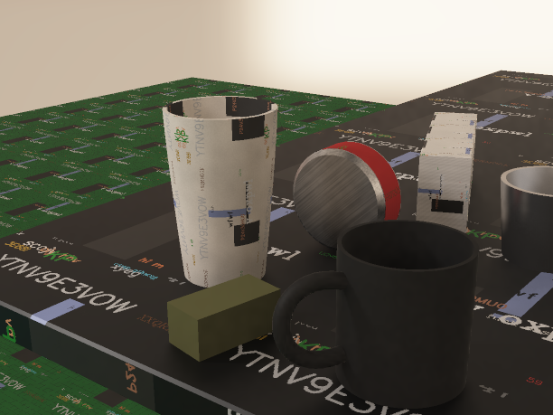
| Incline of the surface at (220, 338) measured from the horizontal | 90 deg |
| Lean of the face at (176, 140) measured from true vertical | 3 deg |
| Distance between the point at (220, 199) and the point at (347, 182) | 11.7 centimeters |
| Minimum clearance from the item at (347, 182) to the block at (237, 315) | 12.4 centimeters |
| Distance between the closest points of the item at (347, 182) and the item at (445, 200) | 4.7 centimeters |
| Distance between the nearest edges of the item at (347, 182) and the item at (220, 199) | 4.5 centimeters |
